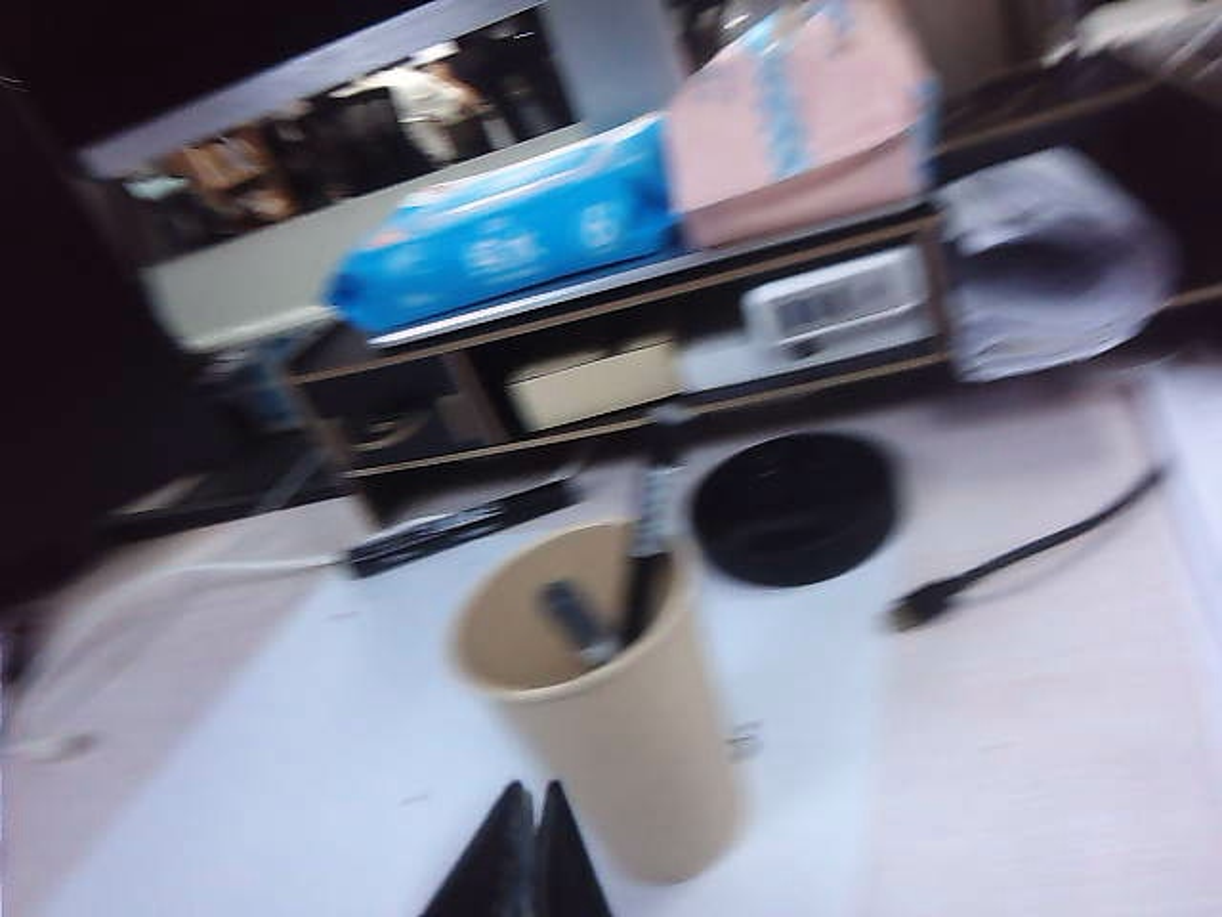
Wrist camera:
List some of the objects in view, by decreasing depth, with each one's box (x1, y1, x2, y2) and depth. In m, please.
- white cable: [2, 556, 344, 760], 0.530 m
- wooden desk shelf: [286, 204, 947, 514], 0.482 m
- beige small box: [508, 334, 682, 430], 0.466 m
- blue wipes package: [327, 117, 676, 334], 0.419 m
- white digital clock: [741, 246, 928, 365], 0.415 m
- black round lid: [693, 434, 897, 586], 0.404 m
- pink tissue package: [666, 0, 938, 246], 0.371 m
- black usb cable: [890, 466, 1167, 630], 0.316 m
- beige paper cup: [453, 523, 741, 883], 0.223 m

